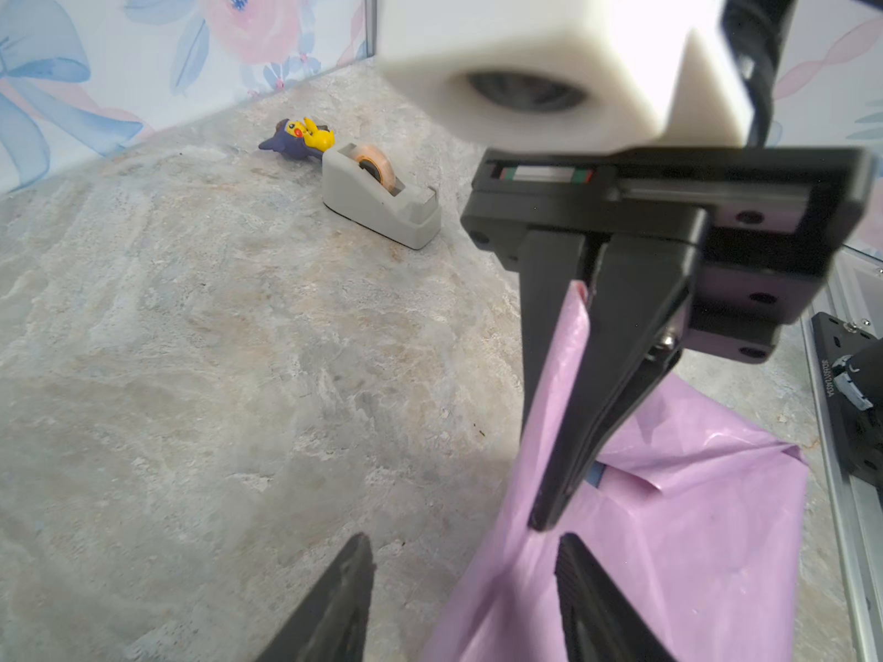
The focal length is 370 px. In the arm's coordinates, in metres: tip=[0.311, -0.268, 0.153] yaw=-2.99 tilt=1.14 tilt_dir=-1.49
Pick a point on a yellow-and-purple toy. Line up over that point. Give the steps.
Yellow-and-purple toy: pixel (302, 137)
Where the gripper would land: (425, 609)
Offset right in the image ≈ -0.159 m
Offset up in the image ≈ 0.389 m
Image right, in the arm's axes = (cos(yaw), sin(yaw)) = (cos(-2.99), sin(-2.99)) = (-0.989, -0.151)
Image up, in the arm's axes = (-sin(yaw), cos(yaw)) = (0.151, -0.989)
Move = offset right × image right + offset up × image up = -0.159 × (-0.989, -0.151) + 0.389 × (0.151, -0.989) = (0.216, -0.361) m
Target = tip + move = (0.311, -0.268) + (0.216, -0.361) = (0.527, -0.629) m
Distance to move = √(0.216² + (-0.361)²) = 0.421 m
Lined up before moving (within 0.02 m)? 0.421 ≥ 0.02, so no
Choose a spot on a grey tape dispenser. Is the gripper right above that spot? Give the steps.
Grey tape dispenser: pixel (376, 195)
Where the gripper would land: (425, 609)
Offset right in the image ≈ -0.068 m
Offset up in the image ≈ 0.303 m
Image right, in the arm's axes = (cos(yaw), sin(yaw)) = (cos(-2.99), sin(-2.99)) = (-0.989, -0.151)
Image up, in the arm's axes = (-sin(yaw), cos(yaw)) = (0.151, -0.989)
Move = offset right × image right + offset up × image up = -0.068 × (-0.989, -0.151) + 0.303 × (0.151, -0.989) = (0.113, -0.289) m
Target = tip + move = (0.311, -0.268) + (0.113, -0.289) = (0.424, -0.557) m
Distance to move = √(0.113² + (-0.289)²) = 0.310 m
Lined up (within 0.02 m)? 0.310 ≥ 0.02, so no
